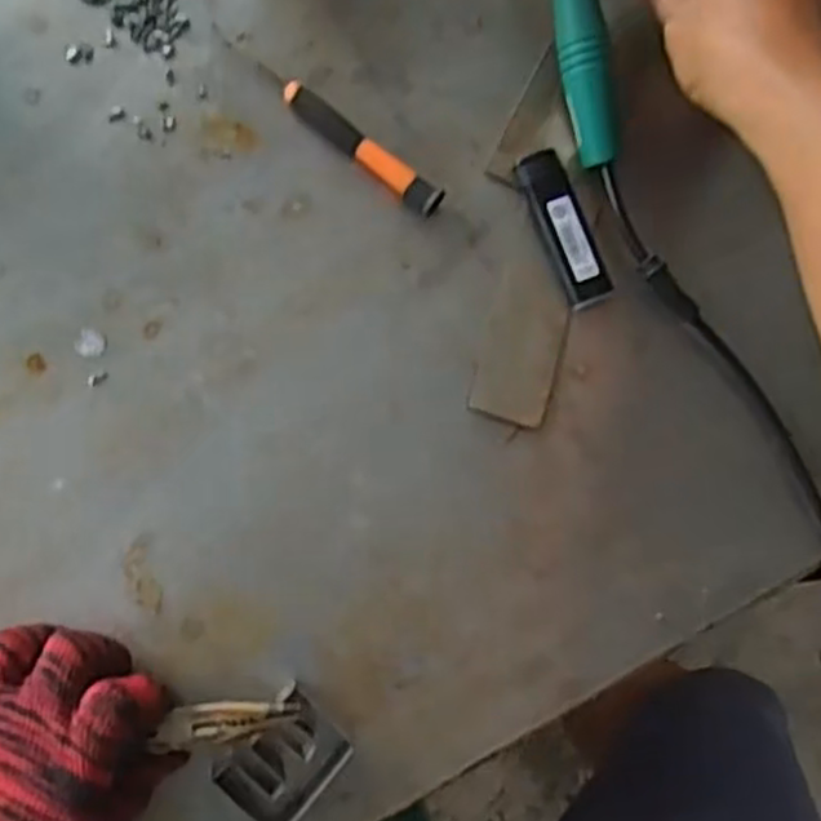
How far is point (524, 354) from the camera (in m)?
0.466
